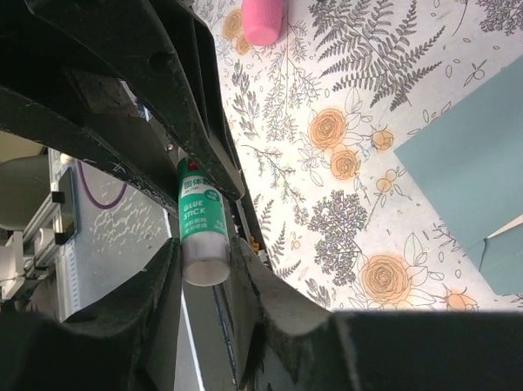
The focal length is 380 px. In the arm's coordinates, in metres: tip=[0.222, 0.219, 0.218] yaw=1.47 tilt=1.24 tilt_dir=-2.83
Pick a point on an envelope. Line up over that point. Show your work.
Envelope: pixel (489, 153)
Spot straight below the gripper: (422, 254)
Gap right in the image ≈ 0.051 m
Gap up in the image ≈ 0.069 m
Image right, in the arm's axes = (cos(yaw), sin(yaw)) = (cos(1.47), sin(1.47)) = (0.101, 0.995)
Image up, in the arm's axes = (-sin(yaw), cos(yaw)) = (-0.995, 0.101)
Move = gap right × image right + gap up × image up = 0.051 × (0.101, 0.995) + 0.069 × (-0.995, 0.101) = (-0.064, 0.058) m
Target = tip + move = (0.222, 0.219) + (-0.064, 0.058) = (0.158, 0.277) m
Length of the move = √((-0.064)² + 0.058²) = 0.086 m
Already lined up (within 0.02 m)? 0.086 ≥ 0.02, so no
